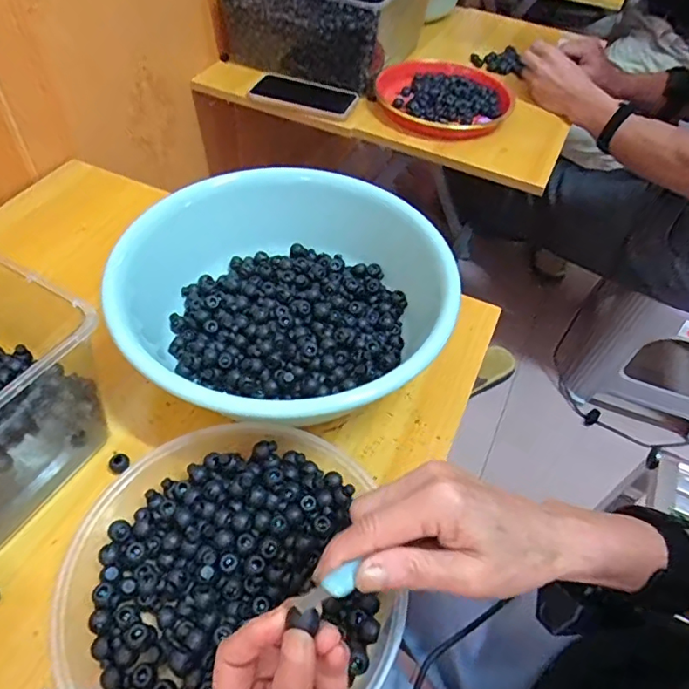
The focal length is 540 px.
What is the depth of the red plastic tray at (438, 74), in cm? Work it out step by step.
Opposite edges: (374, 87), (509, 111)
Real size across the line of sight ≈ 22.2 cm
Size in pixels = sqrt((509 - 374)^2 + (111 - 87)^2) = 137 px
Depth = focal length * real size / size in pixels = 540 * 22.2 / 137 = 87.5 cm
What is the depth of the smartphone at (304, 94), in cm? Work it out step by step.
Opposite edges: (255, 84), (352, 108)
Real size across the line of sight ≈ 16.1 cm
Size in pixels = sqrt((352 - 255)^2 + (108 - 84)^2) = 100 px
Depth = focal length * real size / size in pixels = 540 * 16.1 / 100 = 86.9 cm
